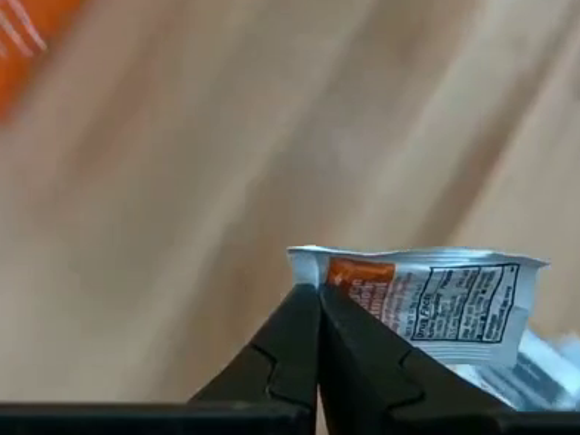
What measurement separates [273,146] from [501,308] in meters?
0.124

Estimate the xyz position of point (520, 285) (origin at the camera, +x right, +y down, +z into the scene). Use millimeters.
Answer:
(51, 15, 108)

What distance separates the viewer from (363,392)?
6.8cm

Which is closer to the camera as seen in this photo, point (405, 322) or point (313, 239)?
point (405, 322)

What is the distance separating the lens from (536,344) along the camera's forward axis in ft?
0.687

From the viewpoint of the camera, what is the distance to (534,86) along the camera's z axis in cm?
22.9

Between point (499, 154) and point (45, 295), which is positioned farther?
point (499, 154)

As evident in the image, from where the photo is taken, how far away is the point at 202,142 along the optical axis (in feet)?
0.672

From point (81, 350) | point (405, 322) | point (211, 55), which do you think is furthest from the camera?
point (211, 55)

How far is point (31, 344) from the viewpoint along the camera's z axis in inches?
7.32

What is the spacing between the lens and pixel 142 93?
204 mm

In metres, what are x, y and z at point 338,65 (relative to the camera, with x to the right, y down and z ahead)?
(0.022, -0.068, 0.217)

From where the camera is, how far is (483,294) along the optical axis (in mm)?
109

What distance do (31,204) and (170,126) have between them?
66mm

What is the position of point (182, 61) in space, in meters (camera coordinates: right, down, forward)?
(-0.047, -0.068, 0.208)

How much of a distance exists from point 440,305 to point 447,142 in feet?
0.423

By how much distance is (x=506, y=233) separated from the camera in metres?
0.219

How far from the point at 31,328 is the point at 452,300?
0.163 meters

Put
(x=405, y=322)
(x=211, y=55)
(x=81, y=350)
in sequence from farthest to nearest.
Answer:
1. (x=211, y=55)
2. (x=81, y=350)
3. (x=405, y=322)

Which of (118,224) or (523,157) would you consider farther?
(523,157)

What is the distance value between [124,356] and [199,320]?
3.3 centimetres

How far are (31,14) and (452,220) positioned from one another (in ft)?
0.656

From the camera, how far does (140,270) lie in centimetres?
19.5
